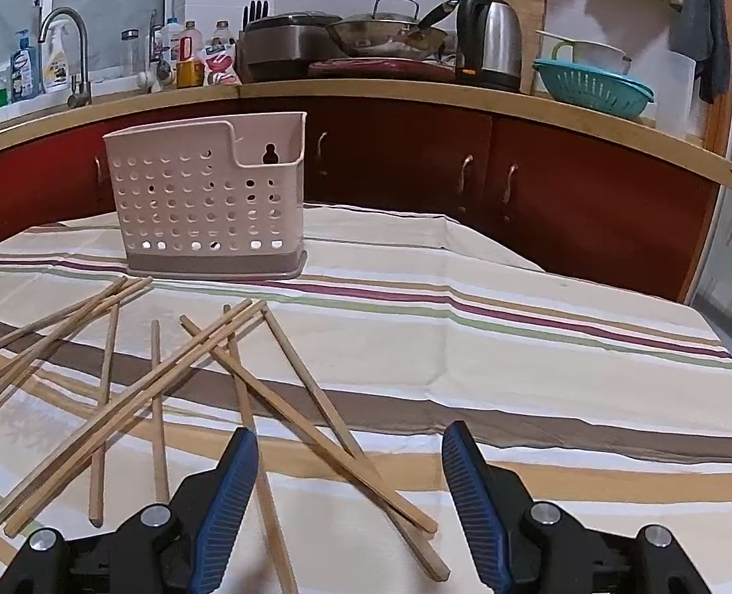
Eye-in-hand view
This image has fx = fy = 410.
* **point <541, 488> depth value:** 7 inches
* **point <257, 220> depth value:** 13 inches
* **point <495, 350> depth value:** 11 inches
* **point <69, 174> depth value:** 27 inches
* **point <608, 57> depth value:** 27 inches
